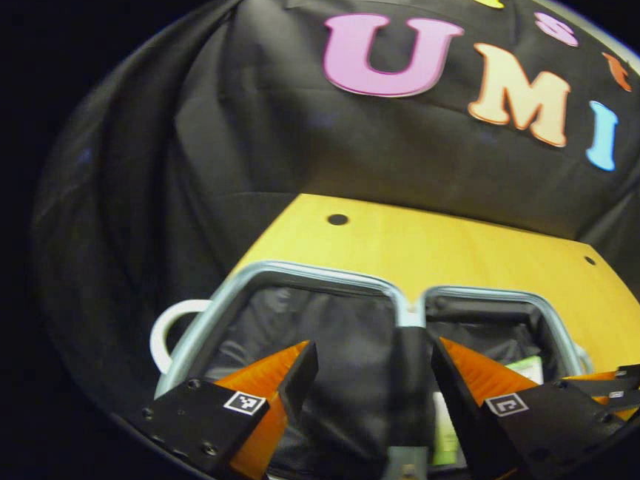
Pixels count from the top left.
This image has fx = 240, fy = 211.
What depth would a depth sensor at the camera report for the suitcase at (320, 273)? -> 29.2cm, roughly.
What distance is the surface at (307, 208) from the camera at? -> The surface at (307, 208) sits about 60.1cm away.
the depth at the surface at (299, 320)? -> Its depth is about 26.7cm.
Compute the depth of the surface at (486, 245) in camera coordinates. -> The camera is 45.5cm from the surface at (486, 245).
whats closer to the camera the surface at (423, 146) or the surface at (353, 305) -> The surface at (353, 305), by the look of it.
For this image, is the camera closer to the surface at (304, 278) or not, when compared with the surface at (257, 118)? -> yes
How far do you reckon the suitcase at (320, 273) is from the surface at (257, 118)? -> About 51.3cm.
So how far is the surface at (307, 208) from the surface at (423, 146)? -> Straight line: 33.4cm.
